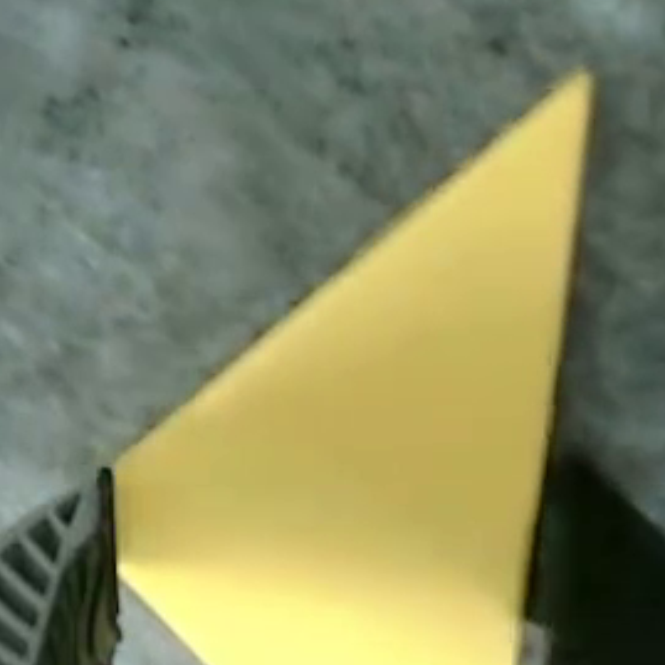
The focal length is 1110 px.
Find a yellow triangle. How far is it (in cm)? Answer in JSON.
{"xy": [325, 515], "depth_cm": 10.8}
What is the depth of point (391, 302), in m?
0.102
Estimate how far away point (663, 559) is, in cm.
10.1
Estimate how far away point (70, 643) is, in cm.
10.1
